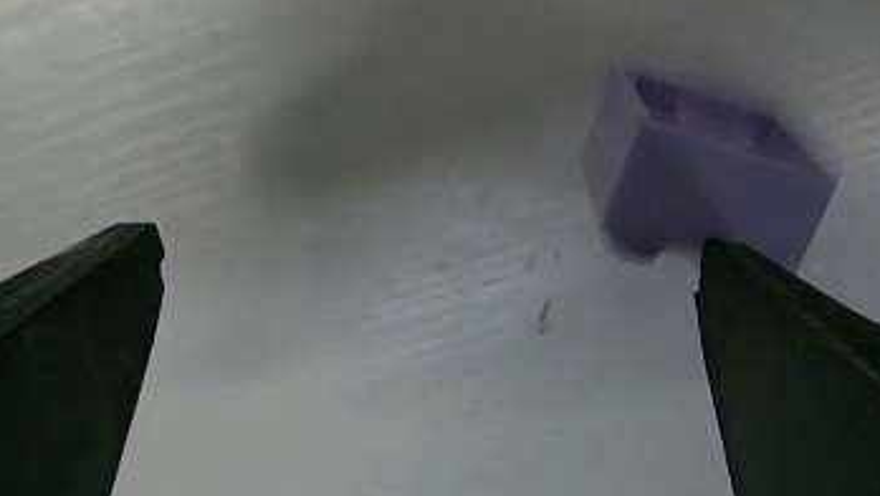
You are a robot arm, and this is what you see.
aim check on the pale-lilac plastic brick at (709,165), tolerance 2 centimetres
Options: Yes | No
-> No
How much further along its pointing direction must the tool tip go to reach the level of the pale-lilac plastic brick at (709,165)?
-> 13 millimetres
